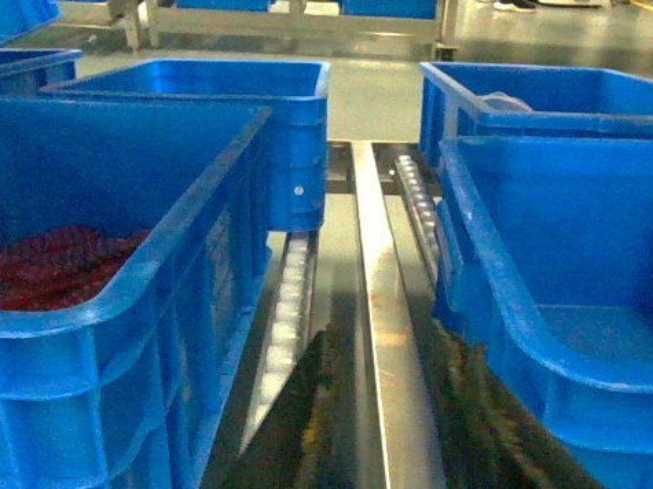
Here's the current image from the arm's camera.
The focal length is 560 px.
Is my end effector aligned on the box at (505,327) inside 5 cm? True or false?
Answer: false
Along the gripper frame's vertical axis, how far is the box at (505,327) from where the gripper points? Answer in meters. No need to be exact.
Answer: down 0.07 m
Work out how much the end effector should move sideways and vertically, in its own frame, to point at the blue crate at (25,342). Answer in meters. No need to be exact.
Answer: left 0.11 m, then down 0.05 m
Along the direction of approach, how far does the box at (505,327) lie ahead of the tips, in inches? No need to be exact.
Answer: about 4 in
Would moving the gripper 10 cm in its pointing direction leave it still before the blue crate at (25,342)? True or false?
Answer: false
